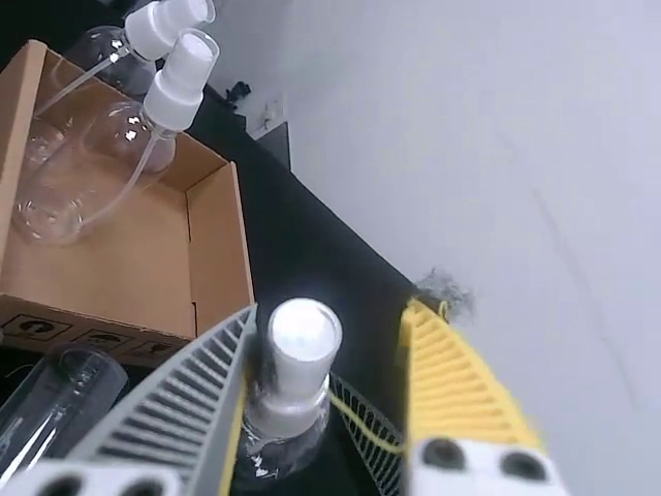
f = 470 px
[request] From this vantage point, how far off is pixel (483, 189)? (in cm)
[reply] 104.4 centimeters.
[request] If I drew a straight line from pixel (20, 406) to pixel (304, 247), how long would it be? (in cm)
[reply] 34.9 centimeters.
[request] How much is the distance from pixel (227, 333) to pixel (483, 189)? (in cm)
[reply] 101.8 centimeters.
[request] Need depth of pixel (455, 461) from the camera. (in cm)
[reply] 7.7 centimeters.
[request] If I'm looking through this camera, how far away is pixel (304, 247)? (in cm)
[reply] 53.0 centimeters.
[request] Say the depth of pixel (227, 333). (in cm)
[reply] 11.2 centimeters.
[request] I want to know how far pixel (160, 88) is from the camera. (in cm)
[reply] 22.3 centimeters.
